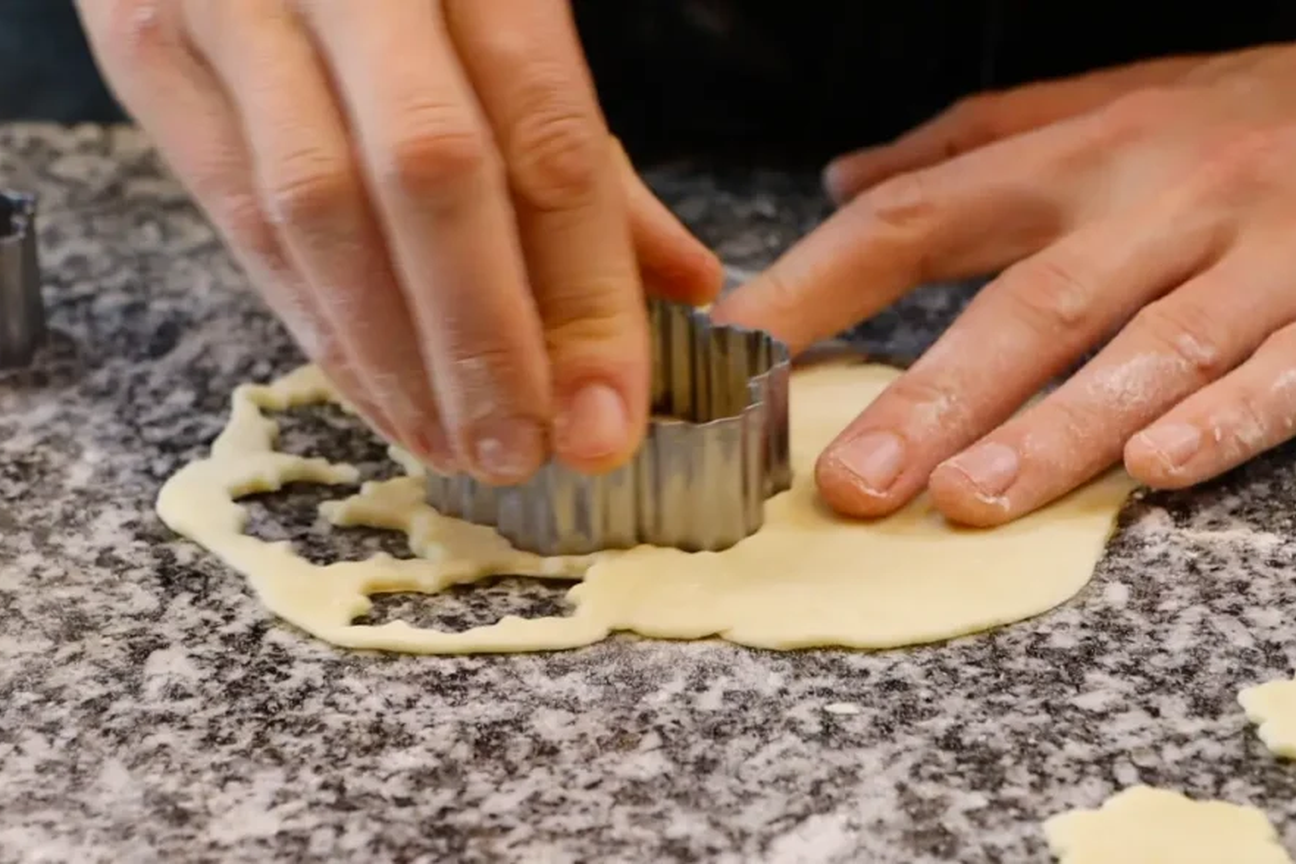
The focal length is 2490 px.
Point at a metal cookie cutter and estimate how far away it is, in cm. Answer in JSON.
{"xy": [673, 457], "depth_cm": 47.1}
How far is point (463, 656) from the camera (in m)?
0.45
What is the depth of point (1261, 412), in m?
0.49
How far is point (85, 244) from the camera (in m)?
0.66
